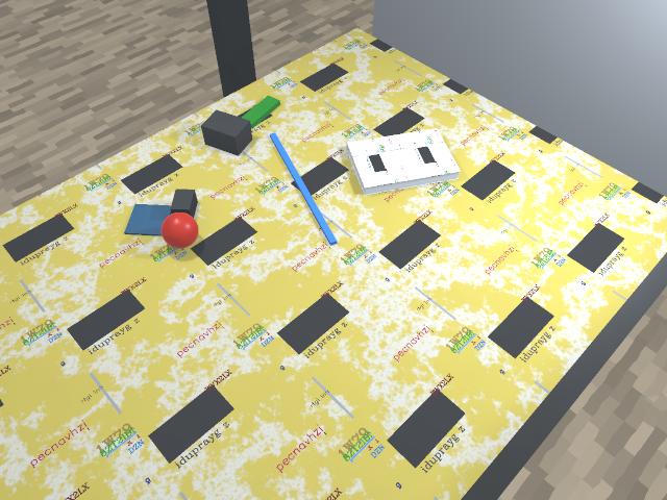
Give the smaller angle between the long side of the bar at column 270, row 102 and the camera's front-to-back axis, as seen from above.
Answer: ~33°
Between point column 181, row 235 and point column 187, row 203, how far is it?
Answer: ~8 cm
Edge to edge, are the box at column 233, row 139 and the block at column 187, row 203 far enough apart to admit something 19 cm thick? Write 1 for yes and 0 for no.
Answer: 0
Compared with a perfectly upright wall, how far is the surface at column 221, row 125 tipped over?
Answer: ~89°
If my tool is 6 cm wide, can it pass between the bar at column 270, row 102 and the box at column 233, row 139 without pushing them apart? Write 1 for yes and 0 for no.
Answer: 0
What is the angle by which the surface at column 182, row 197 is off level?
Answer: ~0°
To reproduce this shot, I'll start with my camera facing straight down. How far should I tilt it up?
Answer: ~38°
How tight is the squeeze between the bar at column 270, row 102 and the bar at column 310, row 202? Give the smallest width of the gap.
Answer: ~4 cm
